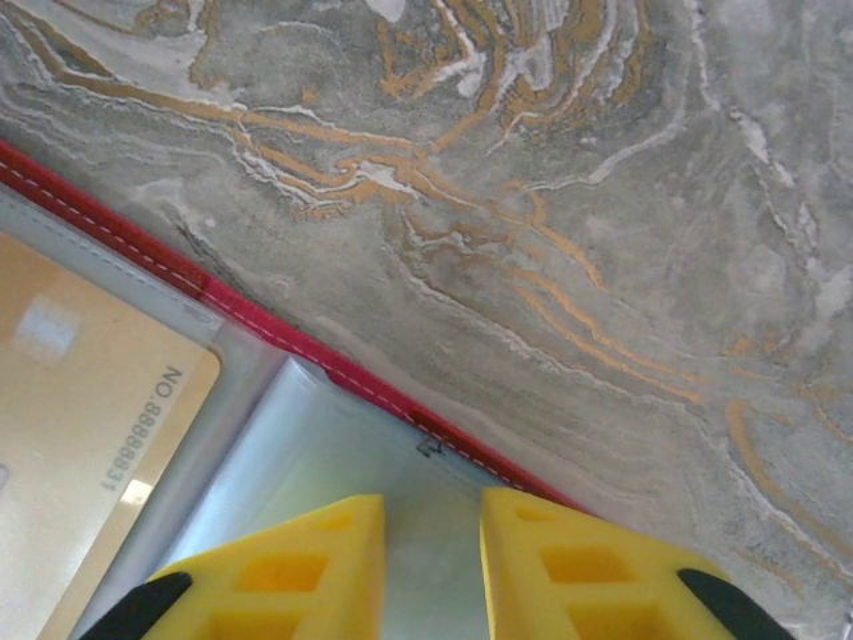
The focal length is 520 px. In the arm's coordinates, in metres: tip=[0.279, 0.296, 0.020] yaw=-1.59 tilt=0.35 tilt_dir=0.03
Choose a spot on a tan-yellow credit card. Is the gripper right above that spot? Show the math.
Tan-yellow credit card: pixel (104, 387)
Spot straight below the gripper: (434, 512)
Gap right in the image ≈ -0.057 m
Gap up in the image ≈ 0.026 m
Image right, in the arm's axes = (cos(yaw), sin(yaw)) = (cos(-1.59), sin(-1.59)) = (-0.019, -1.000)
Image up, in the arm's axes = (-sin(yaw), cos(yaw)) = (1.000, -0.019)
Move = gap right * image right + gap up * image up = -0.057 * (-0.019, -1.000) + 0.026 * (1.000, -0.019) = (0.027, 0.057) m
Target = tip + move = (0.279, 0.296) + (0.027, 0.057) = (0.306, 0.353) m
Length of the move = sqrt(0.027^2 + 0.057^2) = 0.063 m
Lined up (within 0.02 m)? 0.063 >= 0.02, so no
